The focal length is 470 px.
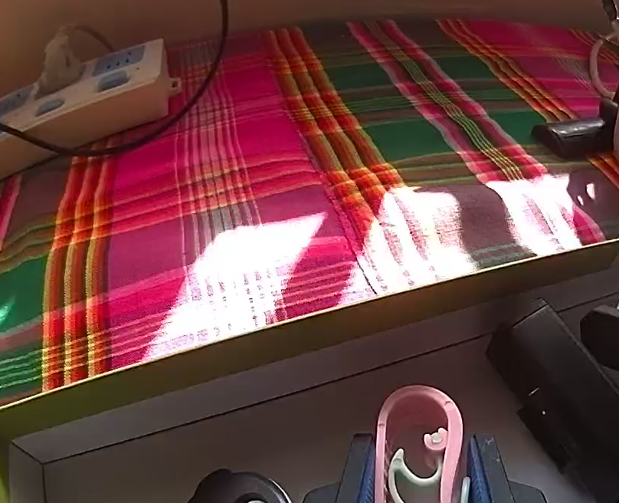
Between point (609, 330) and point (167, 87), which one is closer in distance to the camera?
point (609, 330)

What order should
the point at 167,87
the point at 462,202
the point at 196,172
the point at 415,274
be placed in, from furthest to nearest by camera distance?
the point at 167,87 > the point at 196,172 > the point at 462,202 > the point at 415,274

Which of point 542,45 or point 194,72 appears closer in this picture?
point 194,72

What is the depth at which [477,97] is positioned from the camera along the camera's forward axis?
0.870 feet

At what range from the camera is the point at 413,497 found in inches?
3.93

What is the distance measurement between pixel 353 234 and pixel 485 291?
0.07 meters

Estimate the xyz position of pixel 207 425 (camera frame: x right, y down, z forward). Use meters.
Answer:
(-0.032, 0.049, 0.131)

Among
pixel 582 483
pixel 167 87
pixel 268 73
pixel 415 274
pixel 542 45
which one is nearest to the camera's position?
pixel 582 483

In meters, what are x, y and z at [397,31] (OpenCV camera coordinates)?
(0.060, -0.176, 0.341)

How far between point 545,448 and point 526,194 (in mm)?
123

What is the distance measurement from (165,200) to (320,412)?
0.405 ft

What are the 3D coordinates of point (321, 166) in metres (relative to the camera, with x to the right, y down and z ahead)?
(0.005, -0.039, 0.217)

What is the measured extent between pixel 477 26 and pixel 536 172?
0.22 metres

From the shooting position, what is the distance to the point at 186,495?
0.384ft

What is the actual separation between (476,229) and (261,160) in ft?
0.34

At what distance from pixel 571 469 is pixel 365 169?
154mm

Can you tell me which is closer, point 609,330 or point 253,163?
point 609,330

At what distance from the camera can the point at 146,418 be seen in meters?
0.12

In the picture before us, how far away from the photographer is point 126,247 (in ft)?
0.61

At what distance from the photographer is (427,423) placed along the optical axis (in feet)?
0.37

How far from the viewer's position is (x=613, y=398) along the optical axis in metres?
0.10

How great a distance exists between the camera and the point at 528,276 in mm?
127

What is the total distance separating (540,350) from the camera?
112 mm
